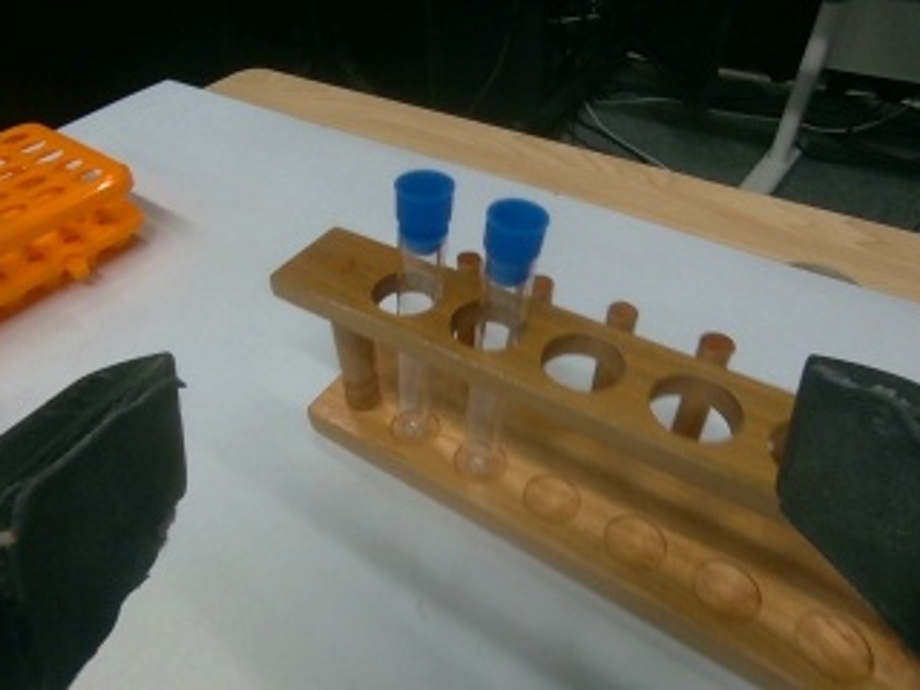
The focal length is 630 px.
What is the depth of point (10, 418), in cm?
28.8
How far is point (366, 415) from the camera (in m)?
0.255
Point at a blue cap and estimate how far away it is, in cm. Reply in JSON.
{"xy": [424, 185], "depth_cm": 16.9}
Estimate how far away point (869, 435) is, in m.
0.071
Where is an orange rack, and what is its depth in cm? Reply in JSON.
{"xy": [21, 196], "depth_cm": 34.0}
